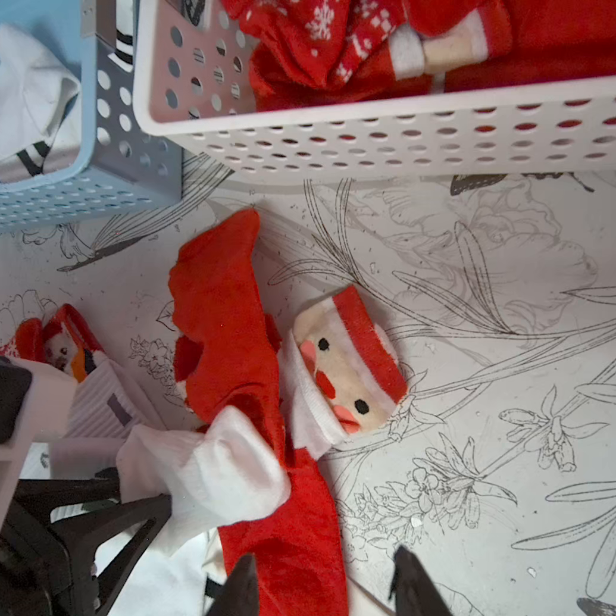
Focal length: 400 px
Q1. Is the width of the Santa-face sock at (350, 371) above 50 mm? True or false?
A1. True.

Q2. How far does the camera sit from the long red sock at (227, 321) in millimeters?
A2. 222 mm.

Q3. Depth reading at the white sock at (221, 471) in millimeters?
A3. 222 mm.

